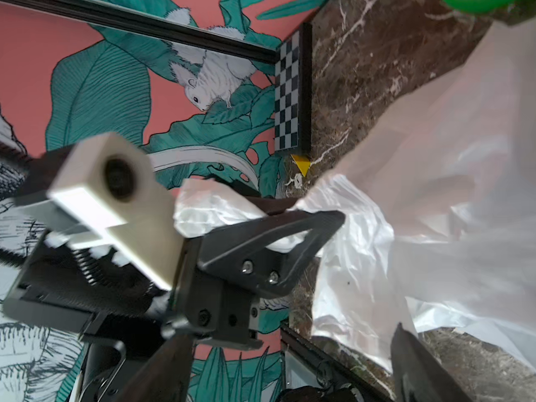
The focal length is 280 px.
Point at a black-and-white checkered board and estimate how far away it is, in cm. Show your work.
Pixel: (293, 82)
Edges: (291, 152), (293, 34)
Apparent size = √((293 - 291)² + (152 - 34)²) = 118 px
Real size ≈ 27.2 cm
Depth = focal length × real size / apparent size = 280 × 27.2 / 118 = 64.5 cm
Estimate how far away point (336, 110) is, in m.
0.578
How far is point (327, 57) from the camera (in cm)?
60.9
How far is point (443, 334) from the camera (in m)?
0.370
